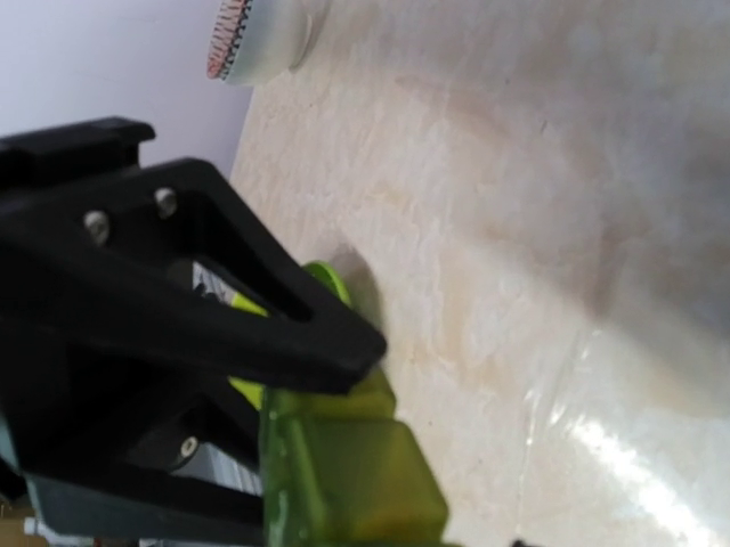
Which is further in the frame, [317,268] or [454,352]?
[317,268]

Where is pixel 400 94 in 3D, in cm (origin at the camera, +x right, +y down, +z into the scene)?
(2.5, -10.6, 33.5)

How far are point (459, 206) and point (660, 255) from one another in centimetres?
11.4

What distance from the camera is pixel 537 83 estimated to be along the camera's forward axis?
0.224 m

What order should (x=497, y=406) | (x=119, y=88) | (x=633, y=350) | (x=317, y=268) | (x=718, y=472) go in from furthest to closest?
(x=119, y=88), (x=317, y=268), (x=497, y=406), (x=633, y=350), (x=718, y=472)

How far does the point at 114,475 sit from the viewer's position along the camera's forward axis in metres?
0.130

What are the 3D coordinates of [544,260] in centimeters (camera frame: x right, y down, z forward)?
(6.8, -0.5, 20.8)

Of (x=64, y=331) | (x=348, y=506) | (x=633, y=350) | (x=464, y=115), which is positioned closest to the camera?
(x=348, y=506)

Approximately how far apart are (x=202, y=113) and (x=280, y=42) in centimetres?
28.1

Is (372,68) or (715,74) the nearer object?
(715,74)

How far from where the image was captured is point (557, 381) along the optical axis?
19.3cm

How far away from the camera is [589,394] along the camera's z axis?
0.179 m

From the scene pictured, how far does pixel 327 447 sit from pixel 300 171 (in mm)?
409

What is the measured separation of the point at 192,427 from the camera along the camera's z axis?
0.534ft

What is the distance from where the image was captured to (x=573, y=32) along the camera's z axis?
8.18 inches

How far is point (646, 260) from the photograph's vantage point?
0.167 m

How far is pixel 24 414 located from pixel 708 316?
17.6 cm

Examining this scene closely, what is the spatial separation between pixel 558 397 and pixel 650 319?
45 mm

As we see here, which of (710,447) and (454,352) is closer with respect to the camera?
(710,447)

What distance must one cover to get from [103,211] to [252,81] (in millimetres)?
450

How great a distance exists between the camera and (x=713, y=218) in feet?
0.483

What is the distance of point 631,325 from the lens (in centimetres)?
16.8

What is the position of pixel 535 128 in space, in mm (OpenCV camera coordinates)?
(70, -58, 222)
